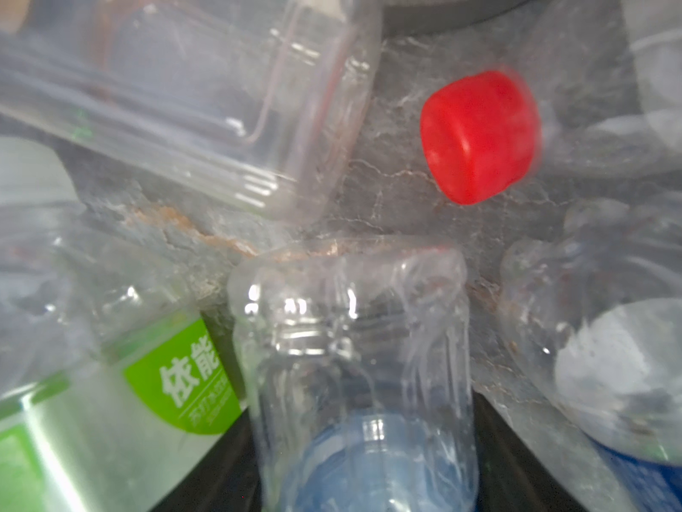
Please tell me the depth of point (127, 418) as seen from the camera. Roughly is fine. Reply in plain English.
Looks like 8 cm.

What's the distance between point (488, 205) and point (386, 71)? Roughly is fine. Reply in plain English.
Somewhere around 6 cm.

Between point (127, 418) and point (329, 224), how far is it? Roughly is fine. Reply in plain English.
About 8 cm, straight-line.

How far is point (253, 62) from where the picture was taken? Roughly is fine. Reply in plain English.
I'd estimate 11 cm.

